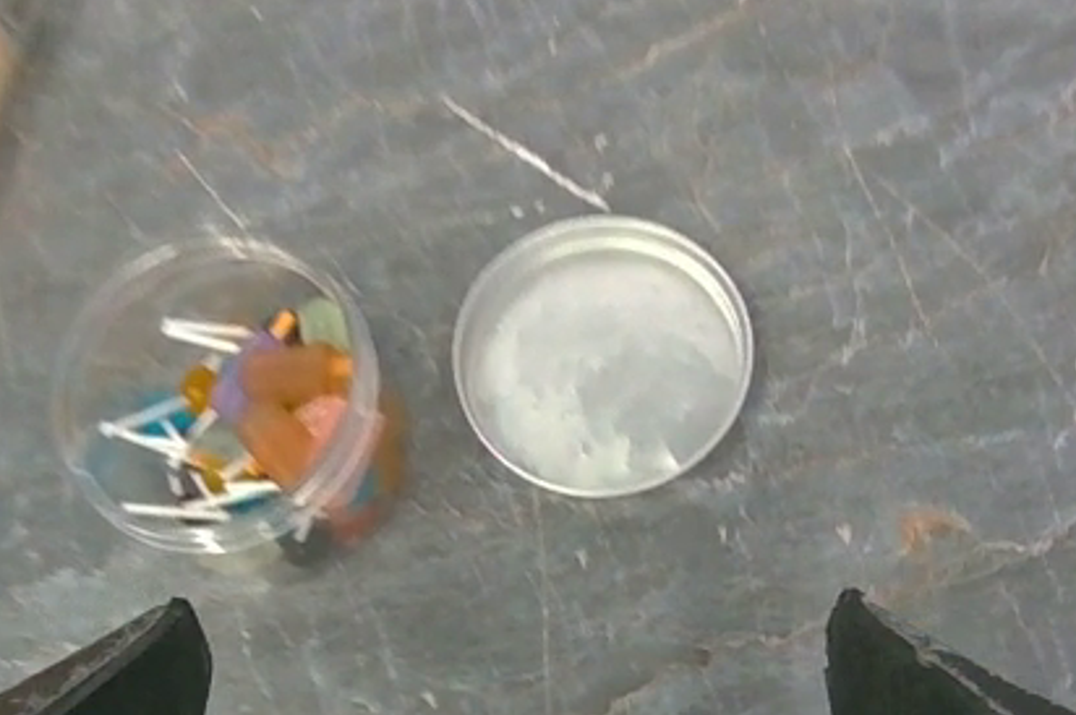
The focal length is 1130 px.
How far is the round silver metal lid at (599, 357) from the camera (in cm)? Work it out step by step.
Physical size ≈ 8.7 cm
Edges: (455, 357), (753, 357)
Size in the image = 753 - 455 = 298 px
Depth = focal length * physical size / size in the image = 1130 * 8.7 / 298 = 33.0 cm
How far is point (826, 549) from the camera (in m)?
0.309
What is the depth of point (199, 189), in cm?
36.6
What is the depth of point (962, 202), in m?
0.332
